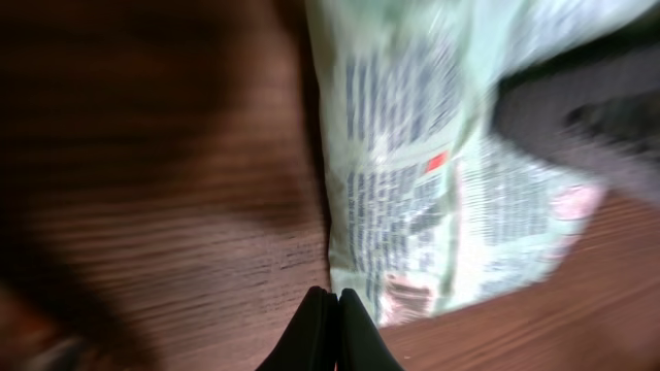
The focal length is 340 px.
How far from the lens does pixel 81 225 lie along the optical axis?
0.084m

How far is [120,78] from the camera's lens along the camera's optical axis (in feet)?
0.234

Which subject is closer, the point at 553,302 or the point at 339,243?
the point at 339,243

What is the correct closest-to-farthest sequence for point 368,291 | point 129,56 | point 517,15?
1. point 129,56
2. point 517,15
3. point 368,291

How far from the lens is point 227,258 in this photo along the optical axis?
4.07 inches

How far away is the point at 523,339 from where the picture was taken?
7.95 inches

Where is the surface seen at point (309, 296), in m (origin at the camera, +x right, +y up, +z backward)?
(-0.005, -0.028, -0.085)

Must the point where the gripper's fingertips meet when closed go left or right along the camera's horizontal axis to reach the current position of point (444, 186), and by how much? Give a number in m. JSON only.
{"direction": "right", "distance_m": 0.040}

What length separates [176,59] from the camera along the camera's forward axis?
73 millimetres

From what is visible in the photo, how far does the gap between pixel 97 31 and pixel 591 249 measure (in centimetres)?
22.2

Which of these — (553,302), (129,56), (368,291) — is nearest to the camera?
(129,56)

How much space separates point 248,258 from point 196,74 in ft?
0.187

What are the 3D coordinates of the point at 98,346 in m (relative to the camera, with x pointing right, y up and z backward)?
(-0.074, -0.051, -0.105)

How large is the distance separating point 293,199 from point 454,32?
0.063 m

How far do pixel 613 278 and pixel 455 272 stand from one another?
133mm

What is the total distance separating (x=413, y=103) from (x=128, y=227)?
0.084 m

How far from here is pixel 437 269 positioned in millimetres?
134

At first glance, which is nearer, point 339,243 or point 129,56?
point 129,56

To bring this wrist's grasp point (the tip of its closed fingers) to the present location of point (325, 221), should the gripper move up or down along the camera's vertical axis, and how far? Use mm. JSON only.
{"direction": "up", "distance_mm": 22}

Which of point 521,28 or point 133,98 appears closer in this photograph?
point 133,98

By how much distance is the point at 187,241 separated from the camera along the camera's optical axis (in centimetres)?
9.6

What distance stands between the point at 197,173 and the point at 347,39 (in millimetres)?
50

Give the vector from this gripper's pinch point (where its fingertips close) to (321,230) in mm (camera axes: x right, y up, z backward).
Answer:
(-2, 19, -15)

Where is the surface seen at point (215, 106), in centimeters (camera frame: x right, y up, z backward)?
(-2.8, 1.9, -8.0)

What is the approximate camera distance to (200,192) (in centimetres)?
9.0

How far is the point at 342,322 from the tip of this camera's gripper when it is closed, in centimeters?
2.3

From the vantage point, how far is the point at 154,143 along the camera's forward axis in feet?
0.263
